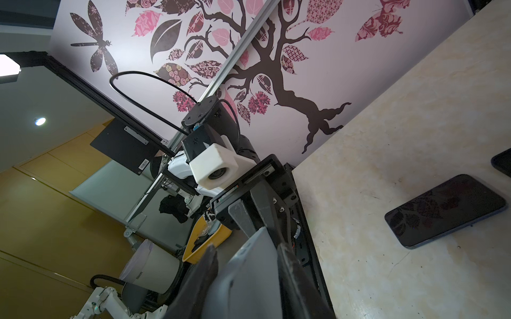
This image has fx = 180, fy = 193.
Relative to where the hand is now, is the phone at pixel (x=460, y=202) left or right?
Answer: Right
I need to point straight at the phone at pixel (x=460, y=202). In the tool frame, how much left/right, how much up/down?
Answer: 349 mm to the right and 113 mm down
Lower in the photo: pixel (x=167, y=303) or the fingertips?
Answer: Pixel (x=167, y=303)
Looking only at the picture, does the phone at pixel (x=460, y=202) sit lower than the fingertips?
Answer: No
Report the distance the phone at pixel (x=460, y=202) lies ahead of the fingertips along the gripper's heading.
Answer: 160 mm
